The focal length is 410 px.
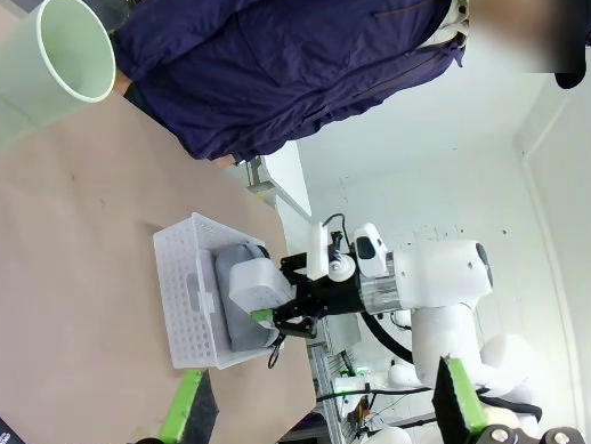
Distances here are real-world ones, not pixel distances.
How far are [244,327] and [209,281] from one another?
9.9cm

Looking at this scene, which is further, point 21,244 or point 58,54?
point 21,244

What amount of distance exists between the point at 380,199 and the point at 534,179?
1.453m

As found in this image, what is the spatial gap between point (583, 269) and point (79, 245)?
3.335 m

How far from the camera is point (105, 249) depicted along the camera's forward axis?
0.460 meters

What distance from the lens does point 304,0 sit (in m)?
0.583

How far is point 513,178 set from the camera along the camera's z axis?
3443 mm

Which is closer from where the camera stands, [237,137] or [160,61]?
[160,61]

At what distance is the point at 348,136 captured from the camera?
3346 mm

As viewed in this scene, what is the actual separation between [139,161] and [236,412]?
444mm

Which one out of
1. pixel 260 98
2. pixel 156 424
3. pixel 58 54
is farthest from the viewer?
pixel 260 98

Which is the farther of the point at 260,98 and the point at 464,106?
the point at 464,106

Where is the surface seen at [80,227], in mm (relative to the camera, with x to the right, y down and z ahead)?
(-243, 4, 426)

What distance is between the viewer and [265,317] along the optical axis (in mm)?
606

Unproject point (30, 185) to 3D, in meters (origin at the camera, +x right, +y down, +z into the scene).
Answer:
(-0.269, -0.041, 0.361)

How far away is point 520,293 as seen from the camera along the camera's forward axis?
3.184m

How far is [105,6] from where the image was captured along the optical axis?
2.257 metres

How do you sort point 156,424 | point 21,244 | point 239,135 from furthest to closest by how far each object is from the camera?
point 239,135
point 156,424
point 21,244

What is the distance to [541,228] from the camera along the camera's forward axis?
3.244 metres

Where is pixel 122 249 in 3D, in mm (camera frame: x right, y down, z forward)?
(-219, 33, 493)

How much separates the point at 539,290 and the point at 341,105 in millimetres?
3198

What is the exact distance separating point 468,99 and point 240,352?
2.965 m

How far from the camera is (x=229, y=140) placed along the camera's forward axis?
0.766 metres
